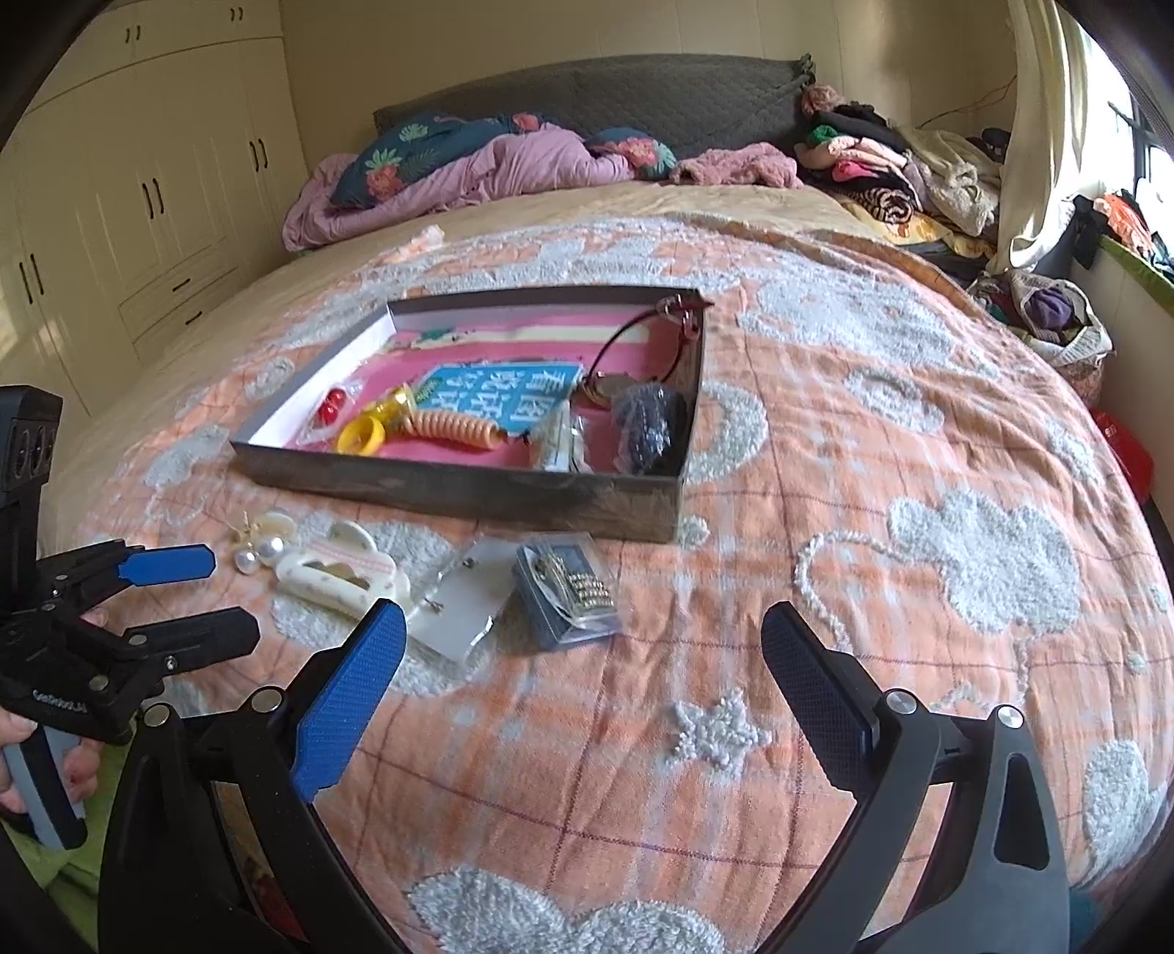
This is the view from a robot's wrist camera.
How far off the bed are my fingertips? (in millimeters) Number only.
47

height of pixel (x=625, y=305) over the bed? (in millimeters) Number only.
16

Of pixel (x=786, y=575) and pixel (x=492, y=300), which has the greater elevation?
pixel (x=492, y=300)

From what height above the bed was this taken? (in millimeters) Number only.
162

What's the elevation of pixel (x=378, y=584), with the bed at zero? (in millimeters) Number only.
18

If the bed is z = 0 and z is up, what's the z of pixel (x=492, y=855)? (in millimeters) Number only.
0

